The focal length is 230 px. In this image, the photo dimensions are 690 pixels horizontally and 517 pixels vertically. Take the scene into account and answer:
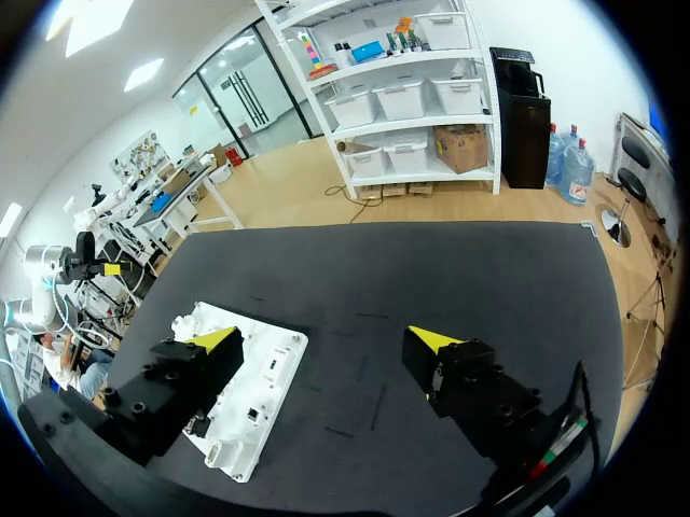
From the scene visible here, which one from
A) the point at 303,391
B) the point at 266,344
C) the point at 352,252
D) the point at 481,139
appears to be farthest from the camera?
the point at 481,139

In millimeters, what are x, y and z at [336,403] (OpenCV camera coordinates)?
(5, 178, 227)

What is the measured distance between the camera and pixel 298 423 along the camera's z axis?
220 mm

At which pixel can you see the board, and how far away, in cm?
[263,388], 26.4 cm

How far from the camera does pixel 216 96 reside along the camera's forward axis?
2.664 m

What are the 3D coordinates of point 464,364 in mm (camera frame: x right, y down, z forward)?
(45, 39, 62)

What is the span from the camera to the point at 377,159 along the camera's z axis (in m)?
1.457

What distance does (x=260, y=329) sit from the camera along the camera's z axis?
1.108 feet

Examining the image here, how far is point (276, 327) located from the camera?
329 mm

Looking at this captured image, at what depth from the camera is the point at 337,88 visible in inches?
56.50

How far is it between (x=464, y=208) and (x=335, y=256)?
1194 millimetres

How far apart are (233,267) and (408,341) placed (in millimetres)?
472

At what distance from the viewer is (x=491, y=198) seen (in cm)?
117.9

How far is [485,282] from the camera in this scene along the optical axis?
9.83 inches

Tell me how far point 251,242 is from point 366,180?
4.067 feet

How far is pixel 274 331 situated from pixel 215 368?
267 mm

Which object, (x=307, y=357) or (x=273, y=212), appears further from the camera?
(x=273, y=212)

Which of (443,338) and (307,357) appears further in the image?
(307,357)
